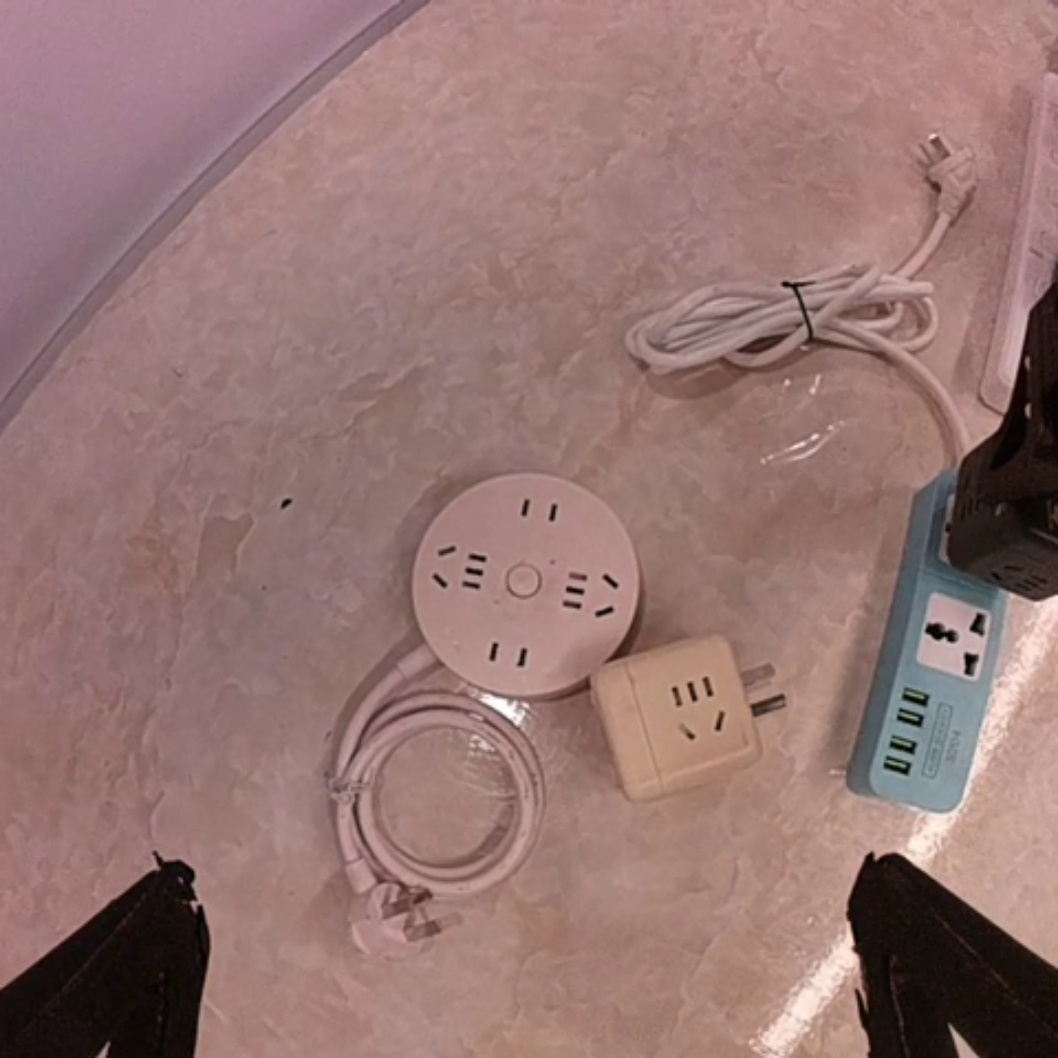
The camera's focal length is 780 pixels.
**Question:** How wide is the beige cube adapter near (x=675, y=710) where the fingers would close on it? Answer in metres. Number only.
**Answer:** 0.057

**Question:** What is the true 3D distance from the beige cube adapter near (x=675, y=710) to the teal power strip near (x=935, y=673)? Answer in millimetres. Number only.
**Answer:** 126

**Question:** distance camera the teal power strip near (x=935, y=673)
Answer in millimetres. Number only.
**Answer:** 307

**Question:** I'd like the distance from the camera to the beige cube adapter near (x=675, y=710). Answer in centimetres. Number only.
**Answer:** 29.0

